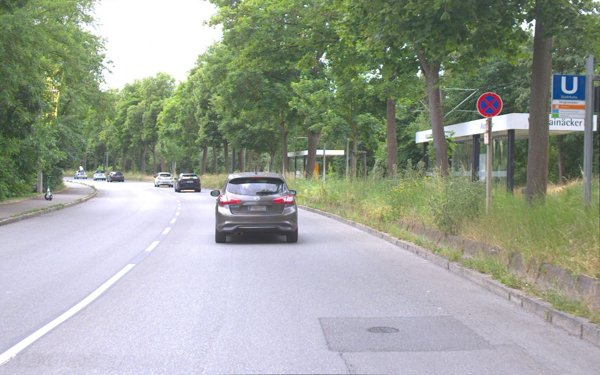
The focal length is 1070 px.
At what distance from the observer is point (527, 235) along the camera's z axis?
14799mm

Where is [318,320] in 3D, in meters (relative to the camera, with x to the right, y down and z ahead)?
(0.22, 1.46, 11.45)

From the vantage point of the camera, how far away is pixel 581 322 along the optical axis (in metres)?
10.0

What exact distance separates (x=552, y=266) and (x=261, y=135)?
60640 mm

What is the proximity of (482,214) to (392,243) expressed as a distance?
4634mm

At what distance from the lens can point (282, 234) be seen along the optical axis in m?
21.8

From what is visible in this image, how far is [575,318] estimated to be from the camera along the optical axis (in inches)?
411

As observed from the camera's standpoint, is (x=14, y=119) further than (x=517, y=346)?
Yes

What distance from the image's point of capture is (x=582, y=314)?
10.4 meters

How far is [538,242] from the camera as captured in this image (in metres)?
13.8

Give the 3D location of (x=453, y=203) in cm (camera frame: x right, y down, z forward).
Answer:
(296, 38, 2040)

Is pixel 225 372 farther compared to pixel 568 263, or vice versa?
pixel 568 263

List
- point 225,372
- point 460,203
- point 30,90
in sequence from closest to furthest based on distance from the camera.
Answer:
point 225,372
point 460,203
point 30,90

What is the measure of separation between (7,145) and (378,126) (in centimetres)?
1594

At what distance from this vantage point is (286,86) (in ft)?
176

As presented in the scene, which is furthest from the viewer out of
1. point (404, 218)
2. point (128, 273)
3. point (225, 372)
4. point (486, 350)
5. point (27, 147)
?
point (27, 147)

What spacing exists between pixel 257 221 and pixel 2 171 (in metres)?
25.3

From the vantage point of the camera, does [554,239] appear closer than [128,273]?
Yes

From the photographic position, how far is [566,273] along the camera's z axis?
41.0 feet

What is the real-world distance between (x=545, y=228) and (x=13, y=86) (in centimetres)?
2603

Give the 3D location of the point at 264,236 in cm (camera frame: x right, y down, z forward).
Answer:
(-71, 110, 2246)

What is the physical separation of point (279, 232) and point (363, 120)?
68.2 feet

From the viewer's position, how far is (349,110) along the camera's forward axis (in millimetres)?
44608
